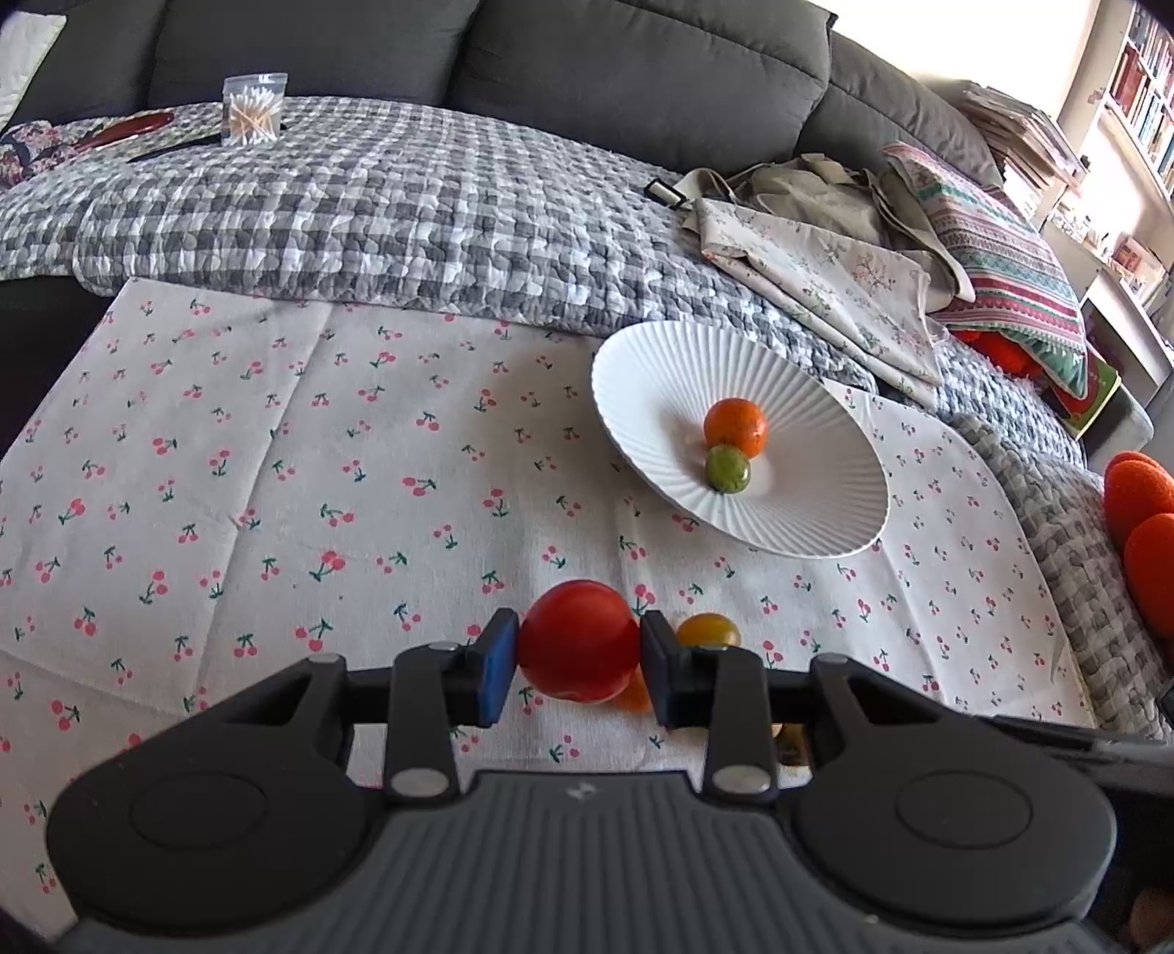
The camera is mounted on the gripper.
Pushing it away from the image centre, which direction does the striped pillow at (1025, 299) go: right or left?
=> Right.
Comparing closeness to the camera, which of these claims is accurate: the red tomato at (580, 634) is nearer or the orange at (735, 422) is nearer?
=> The red tomato is nearer.
